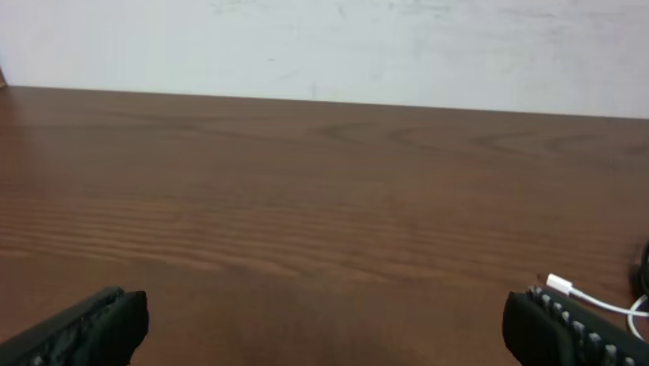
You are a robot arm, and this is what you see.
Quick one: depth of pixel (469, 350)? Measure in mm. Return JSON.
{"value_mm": 271}

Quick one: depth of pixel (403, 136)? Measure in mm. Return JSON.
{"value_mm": 522}

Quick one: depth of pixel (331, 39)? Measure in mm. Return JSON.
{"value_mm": 559}

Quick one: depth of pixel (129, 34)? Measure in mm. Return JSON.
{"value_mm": 577}

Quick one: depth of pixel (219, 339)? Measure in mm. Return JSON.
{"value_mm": 274}

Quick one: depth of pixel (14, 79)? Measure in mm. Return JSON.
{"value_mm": 627}

